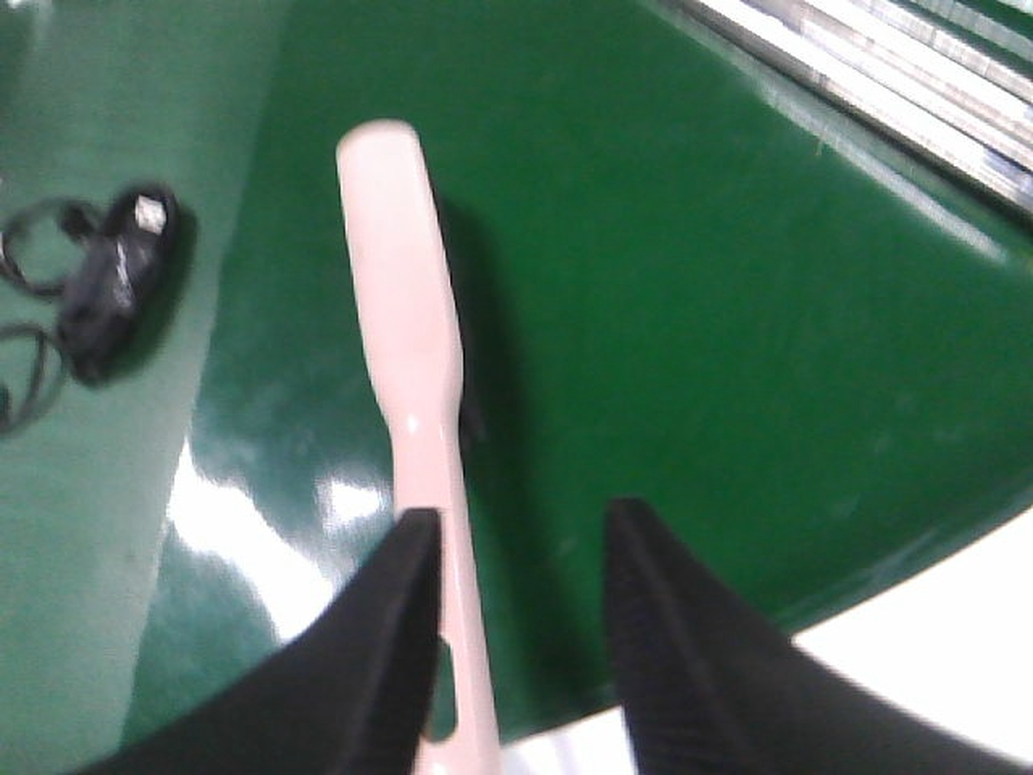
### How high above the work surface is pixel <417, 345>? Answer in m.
0.058 meters.

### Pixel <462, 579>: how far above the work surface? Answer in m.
0.075 meters.

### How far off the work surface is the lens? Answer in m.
0.311 meters.

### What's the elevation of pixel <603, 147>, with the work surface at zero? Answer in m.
0.000 meters.

